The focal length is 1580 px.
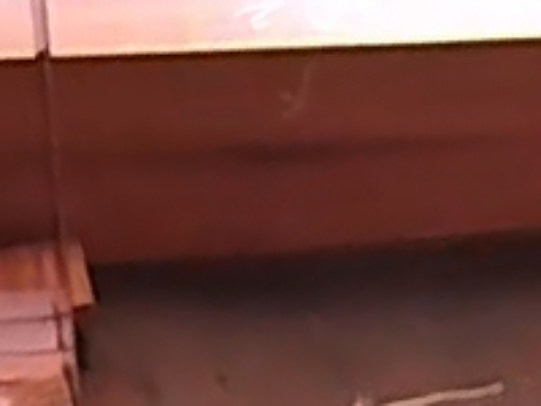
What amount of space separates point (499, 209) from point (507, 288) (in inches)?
1.58

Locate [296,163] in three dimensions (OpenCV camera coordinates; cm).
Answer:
(1.1, -1.7, 67.6)

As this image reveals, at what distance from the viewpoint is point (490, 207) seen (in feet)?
2.267

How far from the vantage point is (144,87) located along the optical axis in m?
0.647

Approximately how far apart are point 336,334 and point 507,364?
0.232 ft

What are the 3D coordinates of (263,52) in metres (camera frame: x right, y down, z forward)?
(-0.003, -0.062, 0.653)

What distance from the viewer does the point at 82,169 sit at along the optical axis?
0.651 meters

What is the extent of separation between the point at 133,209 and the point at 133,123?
0.038 m

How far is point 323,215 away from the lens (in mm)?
687

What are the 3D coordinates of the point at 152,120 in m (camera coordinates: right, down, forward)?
(-0.048, -0.034, 0.654)

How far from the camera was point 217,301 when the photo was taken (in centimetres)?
66.9

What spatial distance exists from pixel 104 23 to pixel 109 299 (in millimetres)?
115

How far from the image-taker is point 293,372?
2.078ft

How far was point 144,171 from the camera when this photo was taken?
26.04 inches

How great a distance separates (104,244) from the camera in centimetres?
66.5

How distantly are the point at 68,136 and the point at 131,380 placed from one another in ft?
0.333

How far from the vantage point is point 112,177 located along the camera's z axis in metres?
0.657
